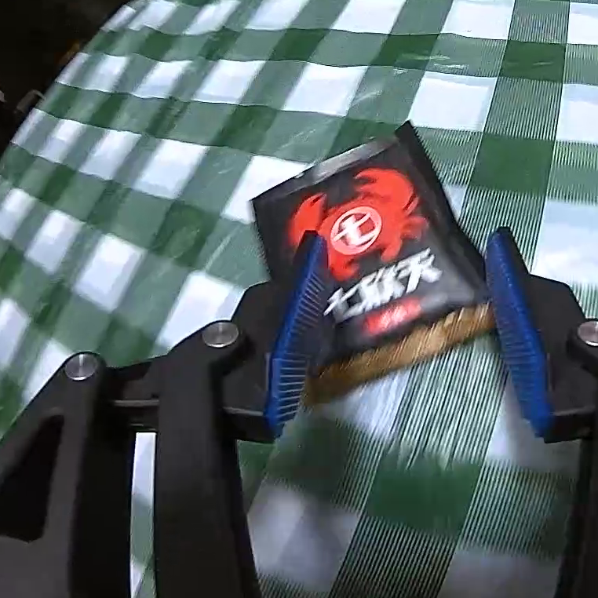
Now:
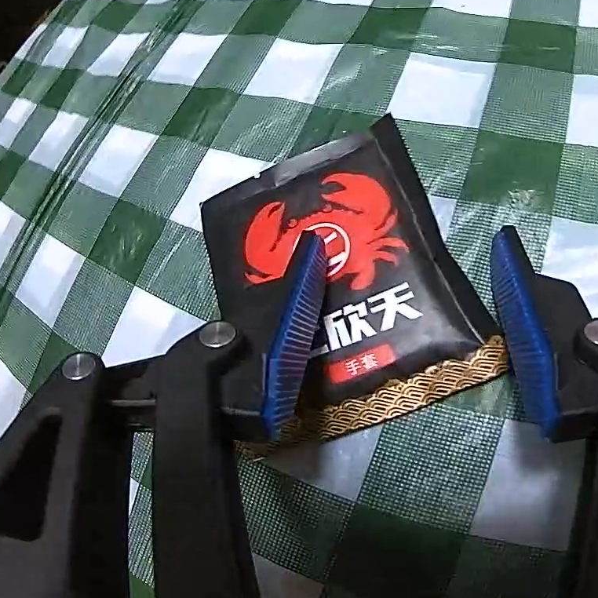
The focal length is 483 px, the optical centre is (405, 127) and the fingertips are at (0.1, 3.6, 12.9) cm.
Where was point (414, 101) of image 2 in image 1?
[430, 111]
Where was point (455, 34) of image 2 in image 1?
[462, 54]
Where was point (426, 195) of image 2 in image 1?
[441, 184]
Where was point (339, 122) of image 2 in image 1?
[367, 130]
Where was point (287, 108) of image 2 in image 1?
[322, 120]
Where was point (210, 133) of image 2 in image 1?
[255, 143]
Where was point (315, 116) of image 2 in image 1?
[347, 126]
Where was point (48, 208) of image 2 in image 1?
[104, 211]
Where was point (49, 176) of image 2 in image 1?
[103, 185]
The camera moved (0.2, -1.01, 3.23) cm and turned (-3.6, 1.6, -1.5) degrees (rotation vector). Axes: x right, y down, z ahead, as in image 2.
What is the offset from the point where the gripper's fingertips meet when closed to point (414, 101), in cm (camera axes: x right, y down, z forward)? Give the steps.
In image 1: (430, 111)
Lens distortion: small
Without the rotation = (430, 111) rotated by (3.6, -1.6, 1.5) degrees = (417, 81)
Disparity in y = 81 - 101 = -20 px
Pixels from centre = 81 - 127 = -46 px
Depth = (focal length * move down - pixels from centre * move ahead) / disparity = (483 * (-1.01) - (-46) * 3.23) / (-20) = (-487.83 - (-148.58)) / (-20) = -339.25 / (-20) = 17.0 cm
Right of the camera = (x - centre x) * depth / focal length = (414 - 405) * 17.0 / 483 = 0.3 cm
Down from the camera = (y - centre y) * depth / focal length = (101 - 127) * 17.0 / 483 = -0.9 cm
Offset = (right, down, depth) - fingertips = (0.3, -0.9, 17.0) - (0.1, 3.6, 12.9) = (0.2, -4.5, 4.1) cm
Is that point where the fingertips would close? no
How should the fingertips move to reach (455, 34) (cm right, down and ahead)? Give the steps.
In image 1: (462, 54)
Lens distortion: too large to triangulate
Depth by eye ≈ 18.3 cm
Right of the camera = (x - centre x) * depth / focal length = (455 - 405) * 18.3 / 483 = 1.9 cm
Down from the camera = (y - centre y) * depth / focal length = (34 - 127) * 18.3 / 483 = -3.5 cm
Offset = (right, down, depth) - fingertips = (1.9, -3.5, 18.3) - (0.1, 3.6, 12.9) = (1.8, -7.1, 5.4) cm
Is that point where the fingertips would close? no
